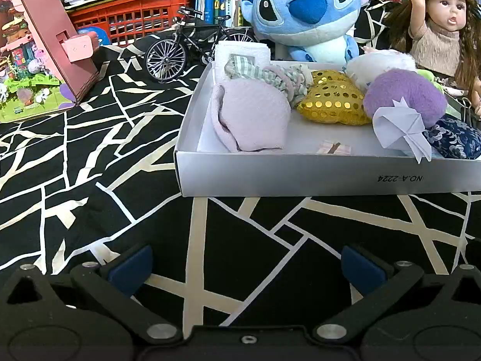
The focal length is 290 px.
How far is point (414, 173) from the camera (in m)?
0.179
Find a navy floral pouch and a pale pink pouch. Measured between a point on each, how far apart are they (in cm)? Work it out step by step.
Navy floral pouch: pixel (456, 136), depth ≈ 20.2 cm
Pale pink pouch: pixel (250, 115), depth ≈ 21.5 cm
Gap across the image ≈ 17.9 cm
Depth gap = 21.5 - 20.2 = 1.3 cm
Distance = √(gap across the image² + depth gap²) = √(17.9² + 1.3²) = 17.9 cm
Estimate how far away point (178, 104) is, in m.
0.315
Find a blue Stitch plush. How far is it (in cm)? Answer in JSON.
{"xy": [304, 11], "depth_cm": 29.8}
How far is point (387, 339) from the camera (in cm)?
5.1
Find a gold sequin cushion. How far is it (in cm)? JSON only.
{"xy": [331, 103], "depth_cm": 25.7}
